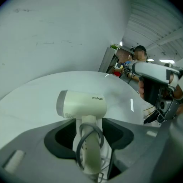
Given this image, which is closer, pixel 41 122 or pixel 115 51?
pixel 41 122

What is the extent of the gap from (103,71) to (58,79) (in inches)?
30.44

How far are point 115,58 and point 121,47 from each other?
399.8 cm

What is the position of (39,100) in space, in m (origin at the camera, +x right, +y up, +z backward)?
(-0.172, -0.031, -0.133)

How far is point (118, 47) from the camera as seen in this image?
2.190 feet

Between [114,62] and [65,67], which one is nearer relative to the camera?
[65,67]

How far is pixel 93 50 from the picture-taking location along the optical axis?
0.460 m

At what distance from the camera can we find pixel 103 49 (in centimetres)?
58.9

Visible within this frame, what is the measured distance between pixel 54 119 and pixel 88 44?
1.720 ft

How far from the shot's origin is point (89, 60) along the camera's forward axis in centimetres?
51.4

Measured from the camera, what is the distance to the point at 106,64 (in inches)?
30.94

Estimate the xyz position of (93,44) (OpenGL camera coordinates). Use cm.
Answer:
(2.3, 42.6, -40.5)

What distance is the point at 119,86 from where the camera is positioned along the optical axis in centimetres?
40.8

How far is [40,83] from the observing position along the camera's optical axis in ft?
0.584

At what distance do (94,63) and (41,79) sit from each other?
591 mm

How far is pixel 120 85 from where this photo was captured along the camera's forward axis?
0.418 metres

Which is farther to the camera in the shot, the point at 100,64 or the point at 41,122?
the point at 100,64

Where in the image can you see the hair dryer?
(83, 105)
